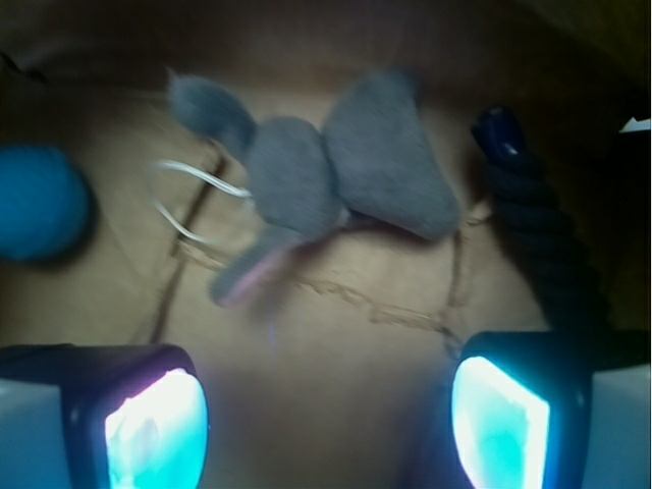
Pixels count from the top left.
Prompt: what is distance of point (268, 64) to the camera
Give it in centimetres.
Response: 12.4 centimetres or so.

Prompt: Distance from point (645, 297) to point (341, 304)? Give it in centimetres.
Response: Straight line: 10.6 centimetres.

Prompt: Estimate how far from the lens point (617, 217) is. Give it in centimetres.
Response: That's 11.2 centimetres.

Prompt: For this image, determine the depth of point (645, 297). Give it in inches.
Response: That's 4.1 inches.

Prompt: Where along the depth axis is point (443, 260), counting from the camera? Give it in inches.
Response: It's about 4.8 inches away.

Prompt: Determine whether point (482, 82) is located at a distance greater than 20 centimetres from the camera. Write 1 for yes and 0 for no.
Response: 0

